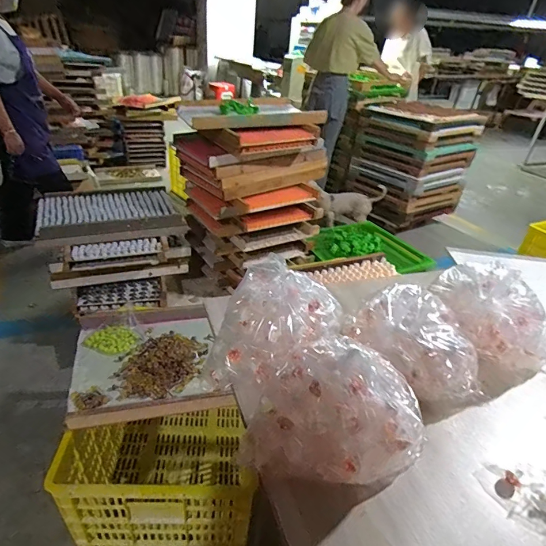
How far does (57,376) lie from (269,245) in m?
0.971

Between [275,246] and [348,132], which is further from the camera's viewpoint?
[348,132]

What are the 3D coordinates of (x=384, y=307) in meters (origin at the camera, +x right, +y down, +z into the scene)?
(0.166, 0.053, 0.592)

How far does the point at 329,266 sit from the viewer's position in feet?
4.693

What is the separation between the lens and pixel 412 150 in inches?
91.58

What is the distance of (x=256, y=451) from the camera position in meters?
0.479

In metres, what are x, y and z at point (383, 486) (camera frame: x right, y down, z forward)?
(0.141, 0.275, 0.489)

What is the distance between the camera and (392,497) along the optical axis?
1.553ft

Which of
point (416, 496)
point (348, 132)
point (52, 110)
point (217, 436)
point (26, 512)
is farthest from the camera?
point (348, 132)

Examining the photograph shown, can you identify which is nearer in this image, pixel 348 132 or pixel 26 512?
pixel 26 512

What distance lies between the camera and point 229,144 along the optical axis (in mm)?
1596

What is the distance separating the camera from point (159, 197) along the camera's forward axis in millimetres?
1547

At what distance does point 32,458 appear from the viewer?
1057 millimetres

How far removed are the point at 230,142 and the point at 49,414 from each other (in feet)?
3.957

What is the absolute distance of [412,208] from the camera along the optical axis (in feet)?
7.855

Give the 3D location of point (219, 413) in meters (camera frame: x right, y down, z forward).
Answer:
(-0.191, 0.495, 1.312)

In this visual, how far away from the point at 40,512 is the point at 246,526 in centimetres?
58.3

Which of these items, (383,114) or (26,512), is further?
(383,114)

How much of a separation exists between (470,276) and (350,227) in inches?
62.94

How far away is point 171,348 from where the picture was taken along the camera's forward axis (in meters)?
1.048

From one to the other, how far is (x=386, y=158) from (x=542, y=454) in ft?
6.866

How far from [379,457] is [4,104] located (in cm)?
201.7

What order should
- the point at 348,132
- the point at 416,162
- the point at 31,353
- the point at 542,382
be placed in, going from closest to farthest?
the point at 542,382, the point at 31,353, the point at 416,162, the point at 348,132
